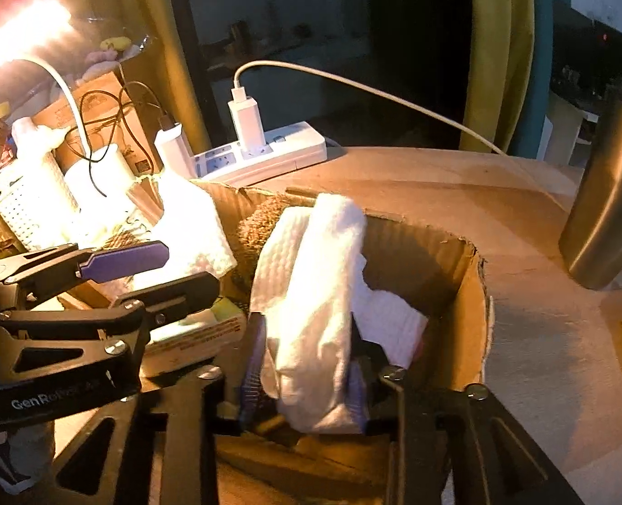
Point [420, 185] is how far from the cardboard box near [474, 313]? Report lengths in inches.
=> Best guess: 7.4 inches.
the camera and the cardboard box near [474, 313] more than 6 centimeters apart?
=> yes
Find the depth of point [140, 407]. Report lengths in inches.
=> Depth: 2.4 inches.
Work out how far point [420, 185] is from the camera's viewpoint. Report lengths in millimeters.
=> Estimated at 266 millimeters.
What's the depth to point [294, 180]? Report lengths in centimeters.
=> About 29.5 centimeters.
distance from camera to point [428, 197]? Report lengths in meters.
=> Estimated at 0.252 meters.
